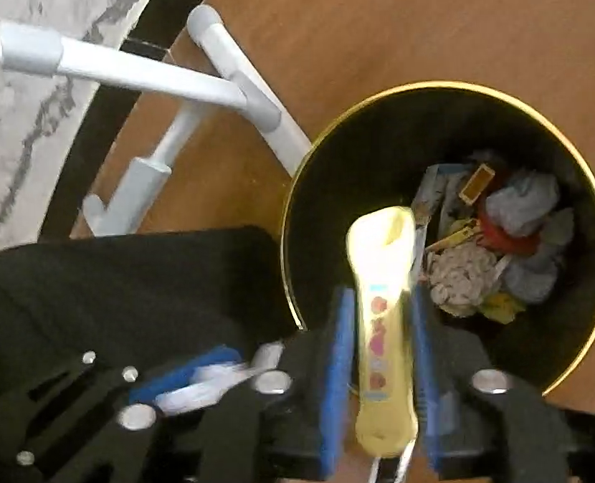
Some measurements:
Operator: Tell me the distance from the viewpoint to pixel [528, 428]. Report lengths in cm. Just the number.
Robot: 6
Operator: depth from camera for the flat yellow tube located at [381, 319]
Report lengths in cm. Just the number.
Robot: 12
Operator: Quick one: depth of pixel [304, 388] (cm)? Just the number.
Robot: 9
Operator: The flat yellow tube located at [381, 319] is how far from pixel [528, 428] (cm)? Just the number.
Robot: 6
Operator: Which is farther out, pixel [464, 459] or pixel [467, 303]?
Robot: pixel [467, 303]
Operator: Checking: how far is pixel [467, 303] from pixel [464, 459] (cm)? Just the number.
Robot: 46
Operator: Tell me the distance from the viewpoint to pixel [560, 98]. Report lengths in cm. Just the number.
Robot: 48
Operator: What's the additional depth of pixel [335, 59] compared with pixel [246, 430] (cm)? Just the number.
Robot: 62
